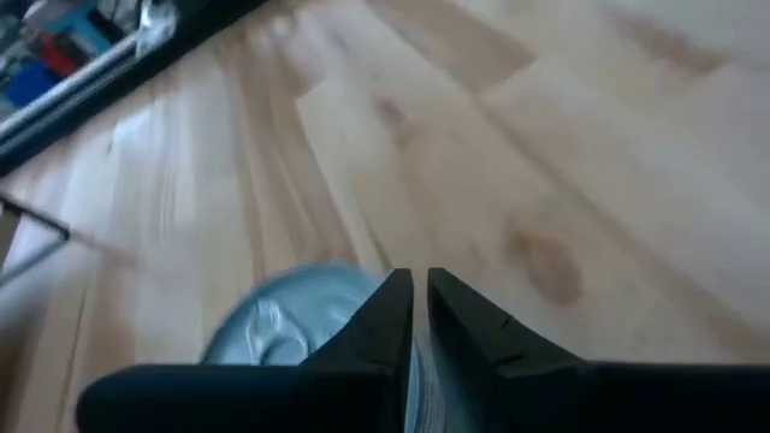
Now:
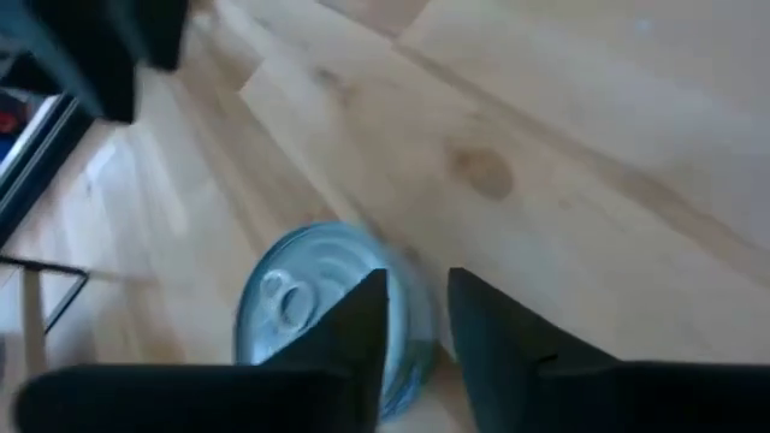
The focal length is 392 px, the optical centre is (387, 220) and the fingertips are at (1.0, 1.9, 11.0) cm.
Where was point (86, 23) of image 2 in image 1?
out of view
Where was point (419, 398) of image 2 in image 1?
out of view
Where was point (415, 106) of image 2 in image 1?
[481, 170]
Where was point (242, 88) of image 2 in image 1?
[300, 97]
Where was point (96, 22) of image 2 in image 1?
out of view
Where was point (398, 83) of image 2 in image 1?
[467, 140]
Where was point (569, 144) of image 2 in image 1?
[660, 264]
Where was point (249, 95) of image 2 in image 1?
[304, 107]
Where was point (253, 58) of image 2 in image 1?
[319, 72]
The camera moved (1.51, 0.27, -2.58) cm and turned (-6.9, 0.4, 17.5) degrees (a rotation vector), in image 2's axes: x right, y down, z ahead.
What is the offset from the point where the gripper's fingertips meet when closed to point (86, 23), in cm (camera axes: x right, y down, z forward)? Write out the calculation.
Same point in image 1: out of view, so can't triangulate
Depth by eye ≈ 14.3 cm
Right of the camera ≈ -11.2 cm
Down from the camera ≈ -7.3 cm
Offset = (right, down, depth) - fingertips = (-11.2, -7.3, 14.3) - (1.0, 1.9, 11.0) = (-12.2, -9.2, 3.3) cm
Is that point where the fingertips would close? no
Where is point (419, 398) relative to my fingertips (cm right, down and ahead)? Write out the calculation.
Same point in image 1: out of view, so can't triangulate
Depth by eye ≈ 15.5 cm
Right of the camera = (x - centre x) · depth / focal length = (419 - 387) · 15.5 / 392 = 1.3 cm
Down from the camera = (y - centre y) · depth / focal length = (398 - 220) · 15.5 / 392 = 7.0 cm
Offset = (right, down, depth) - fingertips = (1.3, 7.0, 15.5) - (1.0, 1.9, 11.0) = (0.3, 5.1, 4.5) cm
Is that point where the fingertips would close? no
